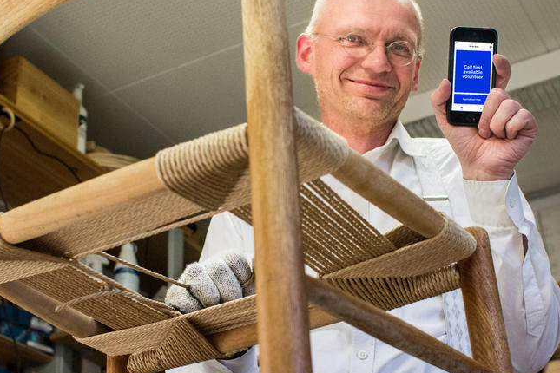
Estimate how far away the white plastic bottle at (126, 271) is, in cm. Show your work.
Opposite edges: (132, 242), (132, 291)
True size ≈ 17.3 cm
Size in pixels = 291 − 242 = 49 px
Focal length ≈ 880 px
Depth = focal length × true size / size in pixels = 880 × 17.3 / 49 = 310.7 cm
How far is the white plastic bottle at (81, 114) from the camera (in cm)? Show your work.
Opposite edges: (78, 83), (84, 153)
True size ≈ 25.4 cm
Size in pixels = √((84 − 78)² + (153 − 83)²) = 70 px
Depth = focal length × true size / size in pixels = 880 × 25.4 / 70 = 319.3 cm
